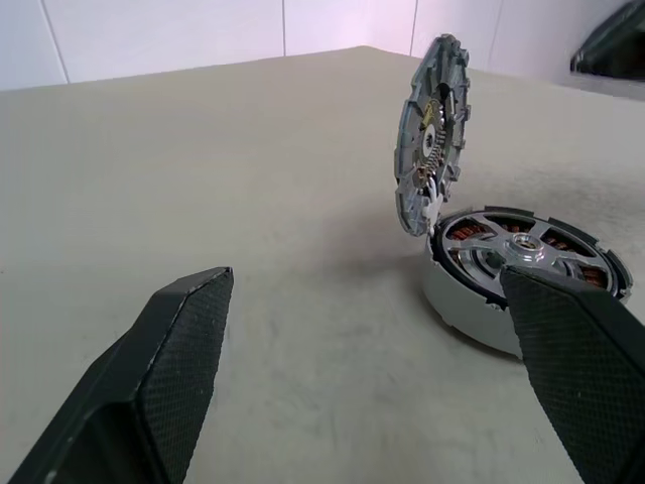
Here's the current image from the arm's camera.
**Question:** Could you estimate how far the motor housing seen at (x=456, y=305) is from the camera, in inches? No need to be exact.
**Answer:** Close to 6in.

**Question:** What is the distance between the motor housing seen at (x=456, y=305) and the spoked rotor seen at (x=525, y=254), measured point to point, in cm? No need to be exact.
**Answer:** About 3cm, straight-line.

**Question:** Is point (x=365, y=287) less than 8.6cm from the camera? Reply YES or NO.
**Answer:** NO

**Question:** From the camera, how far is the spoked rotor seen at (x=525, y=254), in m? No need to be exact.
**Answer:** That's 0.16m.

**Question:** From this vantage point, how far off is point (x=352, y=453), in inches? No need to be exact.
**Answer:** Its depth is about 5in.

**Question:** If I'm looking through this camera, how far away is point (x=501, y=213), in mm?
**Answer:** Somewhere near 191mm.

